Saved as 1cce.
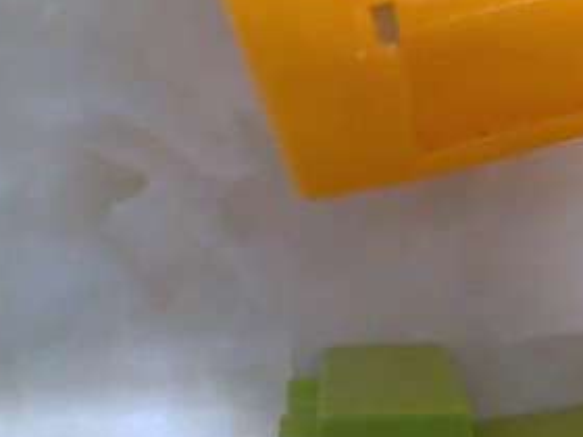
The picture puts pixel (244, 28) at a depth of 7.6 cm.
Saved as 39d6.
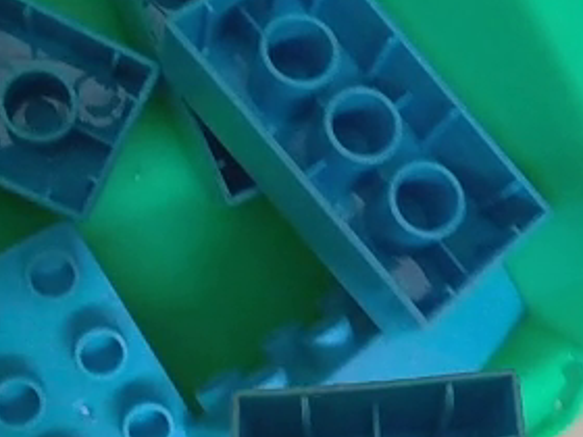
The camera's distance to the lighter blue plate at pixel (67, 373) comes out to 15.1 cm.
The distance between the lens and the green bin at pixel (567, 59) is 11.5 cm.
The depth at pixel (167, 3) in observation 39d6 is 15.8 cm.
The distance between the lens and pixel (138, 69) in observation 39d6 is 15.3 cm.
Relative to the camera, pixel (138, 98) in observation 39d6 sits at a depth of 15.1 cm.
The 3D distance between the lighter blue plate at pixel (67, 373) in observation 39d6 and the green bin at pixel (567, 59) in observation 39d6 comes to 10.1 cm.
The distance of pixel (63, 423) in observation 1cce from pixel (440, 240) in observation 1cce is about 6.7 cm.
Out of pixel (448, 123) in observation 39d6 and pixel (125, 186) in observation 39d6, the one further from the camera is pixel (125, 186) in observation 39d6.
